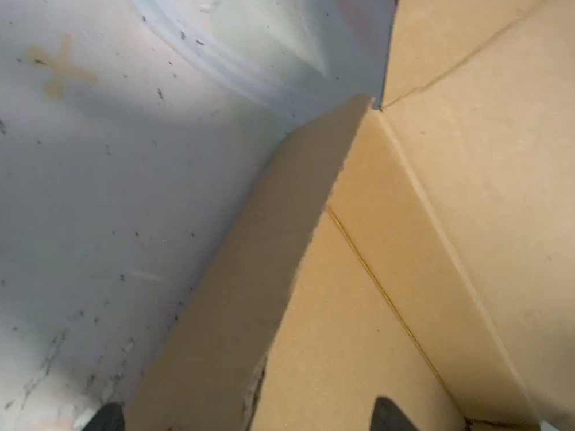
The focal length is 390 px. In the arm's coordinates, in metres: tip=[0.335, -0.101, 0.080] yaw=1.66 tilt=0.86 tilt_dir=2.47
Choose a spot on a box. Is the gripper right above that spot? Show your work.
Box: pixel (517, 251)
Going straight down, the gripper lands at: (122, 353)
Offset right in the picture: about 0.169 m
Offset up in the picture: about 0.035 m
Picture right, in the arm's axes = (cos(yaw), sin(yaw)) = (cos(1.66), sin(1.66)) = (-0.089, 0.996)
Picture up, in the arm's axes = (-sin(yaw), cos(yaw)) = (-0.996, -0.089)
Move = offset right * picture right + offset up * picture up = 0.169 * (-0.089, 0.996) + 0.035 * (-0.996, -0.089) = (-0.050, 0.165) m
New position = tip + move = (0.335, -0.101) + (-0.050, 0.165) = (0.285, 0.064) m
Distance to move = sqrt((-0.050)^2 + 0.165^2) = 0.172 m
Lined up (within 0.02 m)? 0.172 >= 0.02, so no
